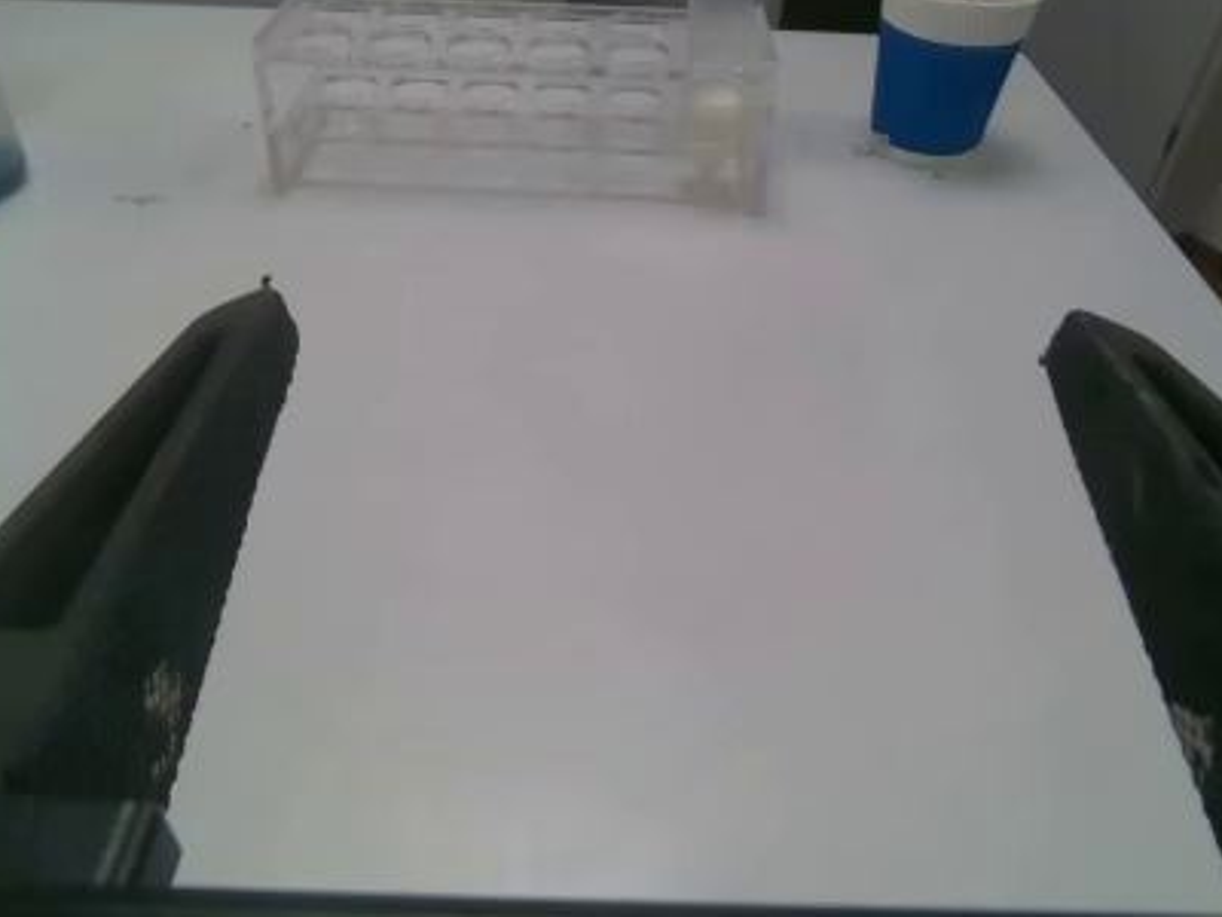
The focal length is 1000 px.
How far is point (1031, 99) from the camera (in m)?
0.589
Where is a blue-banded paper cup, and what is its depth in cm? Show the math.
Location: (951, 32)
Edges: (880, 48), (1014, 60)
Size in pixels = sqrt((1014 - 880)**2 + (60 - 48)**2) = 135 px
Real size ~ 6.4 cm
Distance = focal length * real size / size in pixels = 1000 * 6.4 / 135 = 47.4 cm
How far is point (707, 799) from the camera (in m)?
0.255
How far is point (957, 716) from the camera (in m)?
0.274
